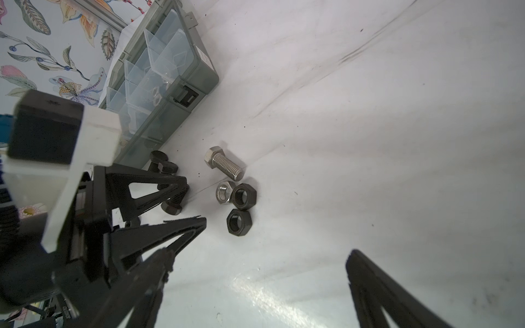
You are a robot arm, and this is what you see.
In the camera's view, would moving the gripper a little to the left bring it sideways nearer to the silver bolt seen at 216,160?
Yes
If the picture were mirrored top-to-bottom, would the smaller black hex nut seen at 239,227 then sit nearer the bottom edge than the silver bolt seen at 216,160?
No
